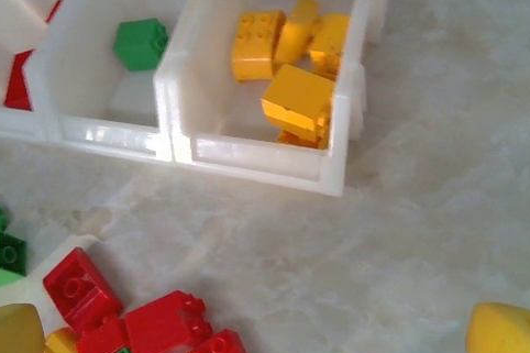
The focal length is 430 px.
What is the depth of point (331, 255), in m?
0.283
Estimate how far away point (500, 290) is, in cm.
24.7
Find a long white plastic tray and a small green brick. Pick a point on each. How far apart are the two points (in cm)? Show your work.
Long white plastic tray: at (183, 113), depth: about 29.3 cm
Small green brick: at (2, 250), depth: about 33.1 cm
Difference in the image plane: about 17.7 cm
Depth difference = 33.1 - 29.3 = 3.8 cm
Straight-line distance = sqrt(difference in the image plane^2 + depth difference^2) = sqrt(17.7^2 + 3.8^2) = 18.1 cm
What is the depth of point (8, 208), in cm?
37.9
